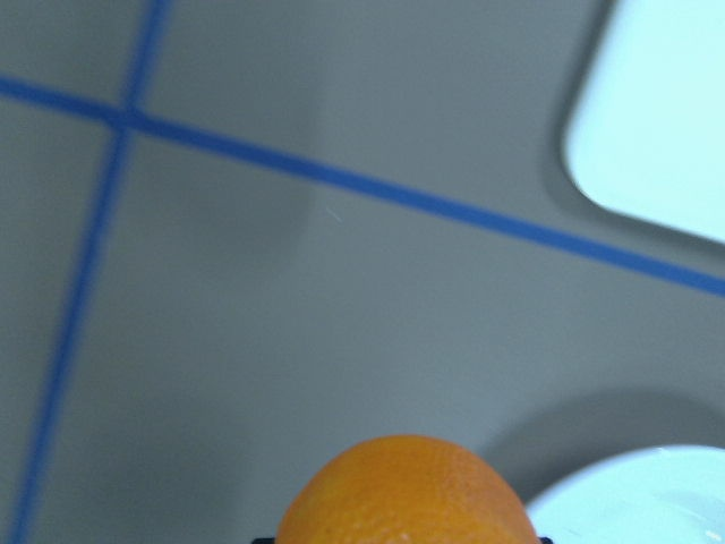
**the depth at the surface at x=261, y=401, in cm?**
29.0 centimetres.

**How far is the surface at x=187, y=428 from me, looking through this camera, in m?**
0.289 metres.

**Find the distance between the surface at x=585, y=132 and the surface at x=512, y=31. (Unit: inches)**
2.5 inches.

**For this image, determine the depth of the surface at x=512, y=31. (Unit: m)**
0.266 metres.

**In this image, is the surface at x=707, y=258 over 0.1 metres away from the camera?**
Yes.

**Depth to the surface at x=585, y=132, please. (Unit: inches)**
10.6 inches.

